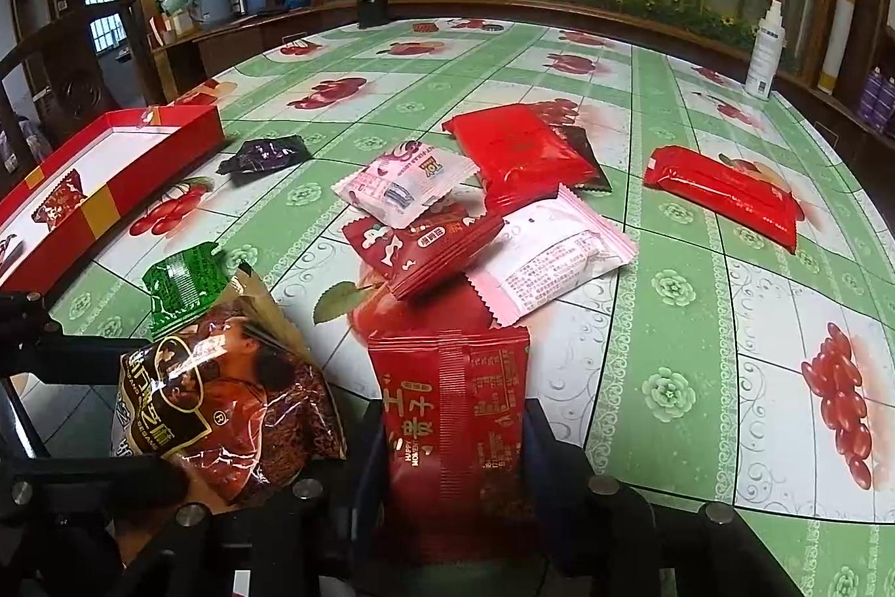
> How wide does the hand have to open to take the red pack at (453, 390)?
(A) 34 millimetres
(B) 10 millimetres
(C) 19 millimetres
(A)
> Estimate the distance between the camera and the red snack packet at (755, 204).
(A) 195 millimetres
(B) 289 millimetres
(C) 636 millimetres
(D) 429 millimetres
(A)
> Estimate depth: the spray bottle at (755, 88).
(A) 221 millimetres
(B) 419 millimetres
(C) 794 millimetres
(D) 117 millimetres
(B)
